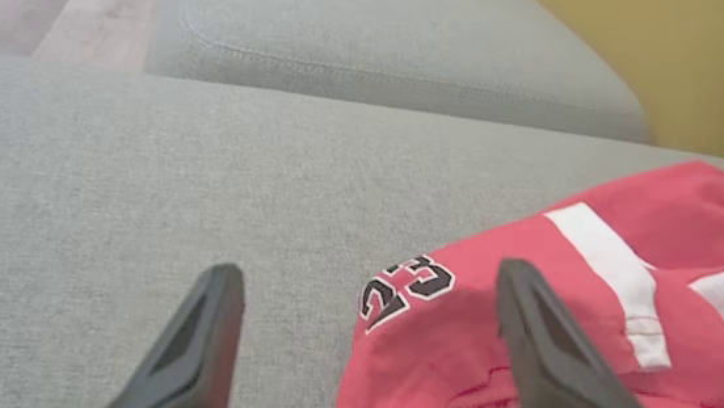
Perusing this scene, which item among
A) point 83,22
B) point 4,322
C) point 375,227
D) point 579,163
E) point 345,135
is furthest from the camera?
point 83,22

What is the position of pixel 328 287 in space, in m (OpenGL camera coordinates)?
(-0.014, -0.036, -0.276)

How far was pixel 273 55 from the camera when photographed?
620mm

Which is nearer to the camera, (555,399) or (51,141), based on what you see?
(555,399)

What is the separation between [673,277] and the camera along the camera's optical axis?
25.0 centimetres

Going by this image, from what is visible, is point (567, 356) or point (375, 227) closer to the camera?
point (567, 356)

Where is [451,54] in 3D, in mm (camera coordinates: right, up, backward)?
(96, 159, -688)

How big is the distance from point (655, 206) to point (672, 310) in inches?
2.35

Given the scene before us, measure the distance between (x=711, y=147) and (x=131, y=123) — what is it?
64.4cm

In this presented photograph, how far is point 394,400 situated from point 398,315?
0.089ft

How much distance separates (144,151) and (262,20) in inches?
13.47

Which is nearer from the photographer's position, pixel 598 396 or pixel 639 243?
pixel 598 396

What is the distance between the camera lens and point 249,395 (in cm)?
22.4

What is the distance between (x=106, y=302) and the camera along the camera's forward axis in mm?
245

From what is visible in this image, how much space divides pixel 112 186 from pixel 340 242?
0.368 feet

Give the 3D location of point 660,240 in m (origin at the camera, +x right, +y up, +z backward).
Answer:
(0.126, -0.016, -0.269)

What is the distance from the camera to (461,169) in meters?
0.394

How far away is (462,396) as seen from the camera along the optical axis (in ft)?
0.708

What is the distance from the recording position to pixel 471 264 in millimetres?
224

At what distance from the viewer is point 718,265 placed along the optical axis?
26.2 cm

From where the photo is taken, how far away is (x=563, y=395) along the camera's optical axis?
7.8cm

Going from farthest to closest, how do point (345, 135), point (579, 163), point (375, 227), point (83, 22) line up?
point (83, 22), point (579, 163), point (345, 135), point (375, 227)

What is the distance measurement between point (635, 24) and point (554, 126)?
0.269 metres
